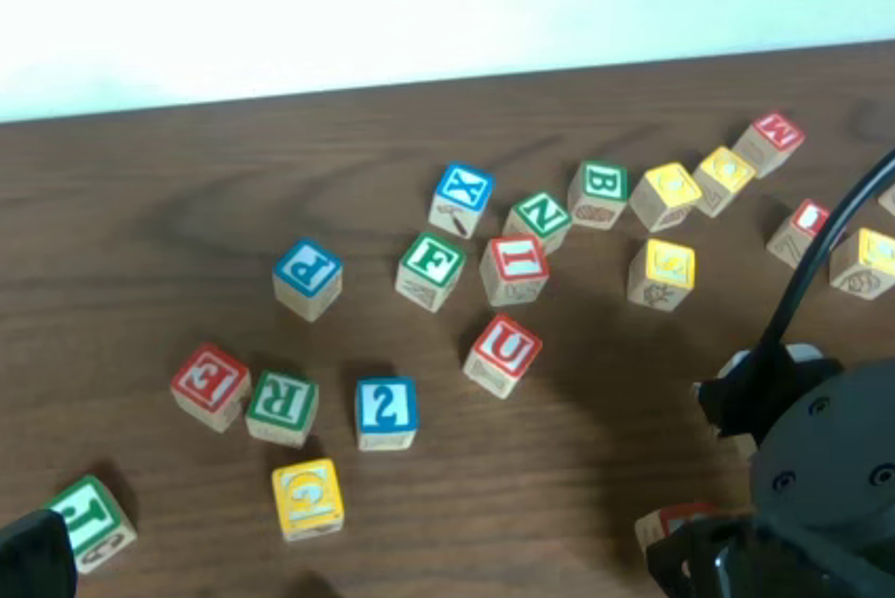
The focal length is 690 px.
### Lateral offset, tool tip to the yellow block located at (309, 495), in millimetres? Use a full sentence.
The sideways correction needed to align the end effector with the yellow block located at (309, 495) is 41 millimetres left.

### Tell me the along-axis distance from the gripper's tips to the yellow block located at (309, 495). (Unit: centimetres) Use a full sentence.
Projected onto the approach axis, the distance from the fingertips to the yellow block located at (309, 495) comes to 18.6 centimetres.

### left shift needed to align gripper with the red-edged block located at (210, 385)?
yes

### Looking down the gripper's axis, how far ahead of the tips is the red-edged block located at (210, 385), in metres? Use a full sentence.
The approach-axis offset between the TCP and the red-edged block located at (210, 385) is 0.226 metres.

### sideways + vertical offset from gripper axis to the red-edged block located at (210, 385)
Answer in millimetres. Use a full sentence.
In the gripper frame, pointing the fingers straight at the red-edged block located at (210, 385) calls for a shift of 95 millimetres left and 117 millimetres down.

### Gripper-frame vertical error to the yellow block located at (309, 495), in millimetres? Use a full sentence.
The up/down move of the end effector in its own frame that lines it up with the yellow block located at (309, 495) is 153 millimetres down.

